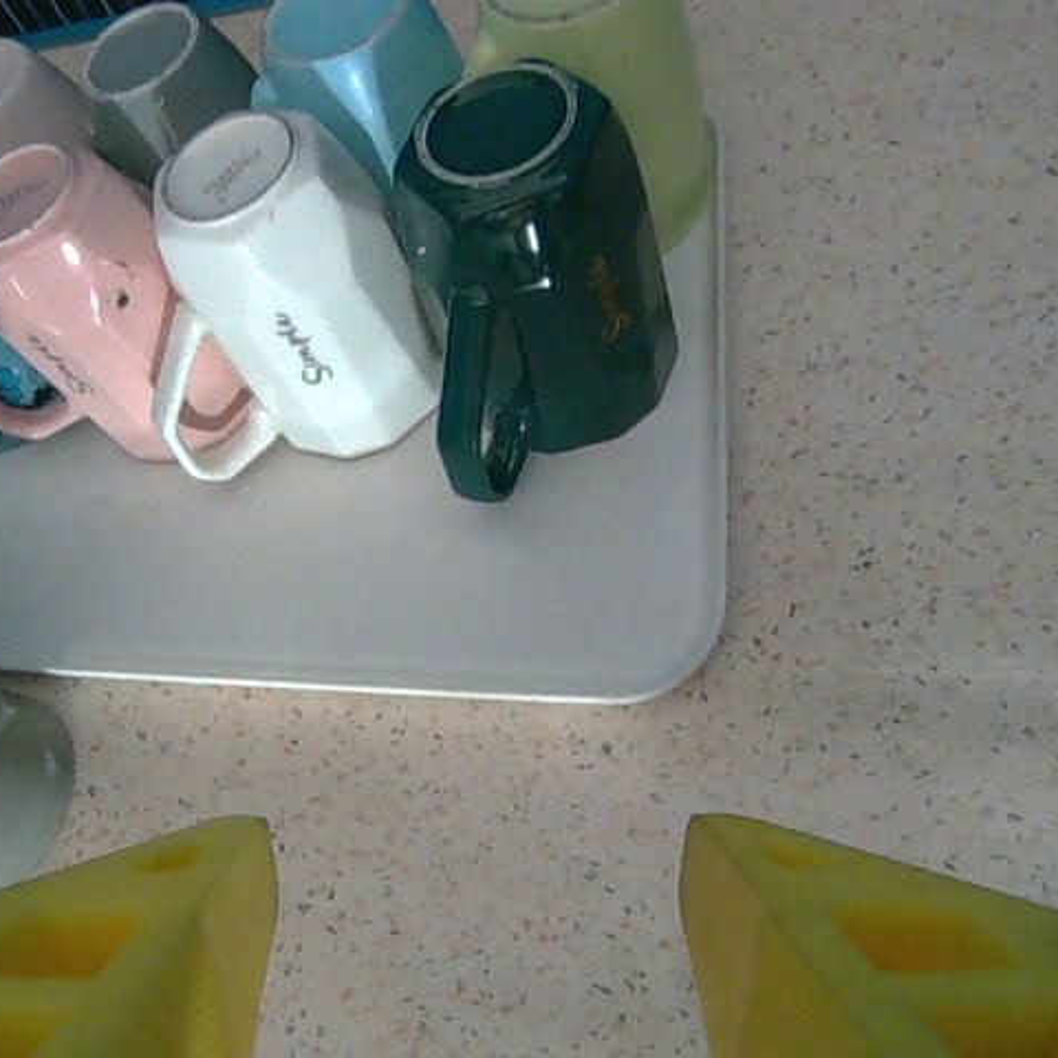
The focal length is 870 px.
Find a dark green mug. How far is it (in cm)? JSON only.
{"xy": [521, 197], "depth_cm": 23.0}
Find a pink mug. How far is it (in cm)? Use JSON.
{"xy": [51, 241], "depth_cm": 28.0}
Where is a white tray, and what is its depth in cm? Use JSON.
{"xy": [60, 556], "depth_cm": 36.5}
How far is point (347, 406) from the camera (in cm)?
31.4
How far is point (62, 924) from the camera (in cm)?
7.1
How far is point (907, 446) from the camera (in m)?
0.288
